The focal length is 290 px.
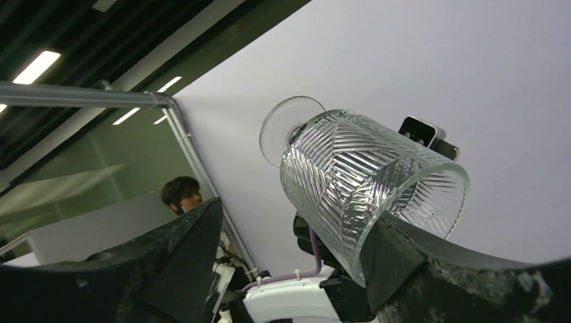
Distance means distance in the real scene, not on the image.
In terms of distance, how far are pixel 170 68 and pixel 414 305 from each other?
9.164 feet

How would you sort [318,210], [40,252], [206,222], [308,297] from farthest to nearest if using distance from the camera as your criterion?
[40,252] → [308,297] → [318,210] → [206,222]

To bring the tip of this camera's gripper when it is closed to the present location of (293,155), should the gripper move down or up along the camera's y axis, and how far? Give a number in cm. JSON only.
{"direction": "up", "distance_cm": 2.3}

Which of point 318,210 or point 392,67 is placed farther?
point 392,67

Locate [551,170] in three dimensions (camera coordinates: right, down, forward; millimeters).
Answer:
(531, 12, 580)

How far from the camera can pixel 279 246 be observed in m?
0.810

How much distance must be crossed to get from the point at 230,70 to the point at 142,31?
1.808 meters

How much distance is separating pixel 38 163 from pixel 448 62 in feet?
13.366

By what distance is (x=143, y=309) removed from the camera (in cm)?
6.7

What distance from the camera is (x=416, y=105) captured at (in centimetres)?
63.9

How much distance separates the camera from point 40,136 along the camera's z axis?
2.931 metres

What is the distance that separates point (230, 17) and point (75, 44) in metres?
1.096

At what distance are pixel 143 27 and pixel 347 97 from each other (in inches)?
79.49

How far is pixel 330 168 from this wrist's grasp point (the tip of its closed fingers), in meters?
0.030

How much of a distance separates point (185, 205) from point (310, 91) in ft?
3.908

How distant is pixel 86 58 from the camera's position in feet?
7.000

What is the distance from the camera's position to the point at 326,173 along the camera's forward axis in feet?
0.445

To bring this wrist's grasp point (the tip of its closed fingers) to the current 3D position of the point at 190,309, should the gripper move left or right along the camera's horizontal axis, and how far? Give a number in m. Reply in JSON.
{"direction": "left", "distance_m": 0.032}

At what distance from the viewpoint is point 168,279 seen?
3.14 inches

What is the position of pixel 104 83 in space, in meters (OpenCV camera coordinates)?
(-1.618, -0.713, 2.534)

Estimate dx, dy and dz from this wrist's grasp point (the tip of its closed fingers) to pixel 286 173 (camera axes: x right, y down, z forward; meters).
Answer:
(0.000, -0.014, 0.011)

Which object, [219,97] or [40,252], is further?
[40,252]

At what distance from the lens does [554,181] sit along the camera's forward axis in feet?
1.907

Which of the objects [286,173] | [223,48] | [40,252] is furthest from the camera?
[223,48]

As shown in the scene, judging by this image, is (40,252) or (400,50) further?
(40,252)

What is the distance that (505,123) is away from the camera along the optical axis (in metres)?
0.591

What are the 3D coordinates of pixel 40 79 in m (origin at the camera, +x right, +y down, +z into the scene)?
(-1.812, -0.627, 2.101)
